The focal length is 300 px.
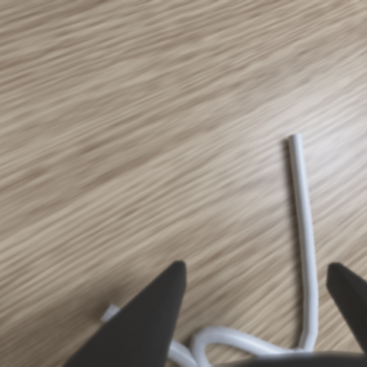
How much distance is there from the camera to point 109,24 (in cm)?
13.7

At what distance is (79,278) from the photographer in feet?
0.409

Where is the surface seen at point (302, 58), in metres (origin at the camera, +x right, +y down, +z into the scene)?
(0.063, -0.066, 0.150)

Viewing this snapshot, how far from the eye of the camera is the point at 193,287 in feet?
0.426

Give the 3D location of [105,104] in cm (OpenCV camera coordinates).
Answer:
(-3.2, -3.4, 13.3)

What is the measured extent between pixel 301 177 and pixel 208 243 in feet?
0.176

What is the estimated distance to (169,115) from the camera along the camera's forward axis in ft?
0.449

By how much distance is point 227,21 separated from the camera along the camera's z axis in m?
0.146

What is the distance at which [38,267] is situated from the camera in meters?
0.123

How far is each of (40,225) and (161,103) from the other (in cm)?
7.0

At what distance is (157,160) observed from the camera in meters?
0.134

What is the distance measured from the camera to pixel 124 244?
128 mm

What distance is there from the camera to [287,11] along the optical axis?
15.2 cm

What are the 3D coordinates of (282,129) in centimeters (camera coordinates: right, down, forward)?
(5.0, -2.7, 14.4)
